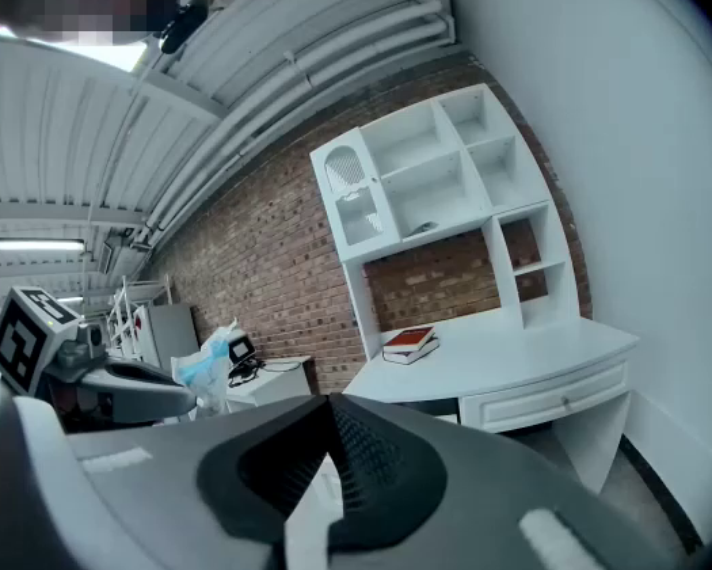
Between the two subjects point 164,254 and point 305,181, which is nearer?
point 305,181

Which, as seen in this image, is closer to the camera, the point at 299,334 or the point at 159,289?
the point at 299,334

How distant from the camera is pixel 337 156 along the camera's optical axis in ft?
3.199

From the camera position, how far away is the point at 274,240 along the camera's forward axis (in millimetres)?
1520

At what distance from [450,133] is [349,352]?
1.368 m

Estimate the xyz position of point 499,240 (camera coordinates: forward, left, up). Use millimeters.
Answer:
(775, -603, 185)

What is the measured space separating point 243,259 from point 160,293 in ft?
7.200

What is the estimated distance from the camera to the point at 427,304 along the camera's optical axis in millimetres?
1166

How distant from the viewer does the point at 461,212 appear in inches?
39.97

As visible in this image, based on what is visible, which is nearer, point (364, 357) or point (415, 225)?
point (415, 225)

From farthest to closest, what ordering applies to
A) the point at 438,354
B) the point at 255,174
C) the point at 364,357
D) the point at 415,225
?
the point at 255,174, the point at 364,357, the point at 415,225, the point at 438,354

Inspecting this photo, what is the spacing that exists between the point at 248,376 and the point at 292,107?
6.455 ft

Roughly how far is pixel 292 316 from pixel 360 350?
576 mm

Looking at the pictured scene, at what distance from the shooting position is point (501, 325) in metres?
0.916

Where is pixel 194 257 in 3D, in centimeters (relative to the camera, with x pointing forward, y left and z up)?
(196.3, 188.0, 34.7)

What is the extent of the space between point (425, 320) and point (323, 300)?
0.676m

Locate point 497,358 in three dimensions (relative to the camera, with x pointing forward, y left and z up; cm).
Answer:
(62.4, -49.3, -24.8)

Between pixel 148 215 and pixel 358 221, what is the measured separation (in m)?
3.150

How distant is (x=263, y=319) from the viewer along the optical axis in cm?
159.9

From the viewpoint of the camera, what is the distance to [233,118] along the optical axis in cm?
109.0

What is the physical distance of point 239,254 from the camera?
1670 mm

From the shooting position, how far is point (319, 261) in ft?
4.571

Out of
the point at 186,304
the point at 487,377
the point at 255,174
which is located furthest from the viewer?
the point at 186,304
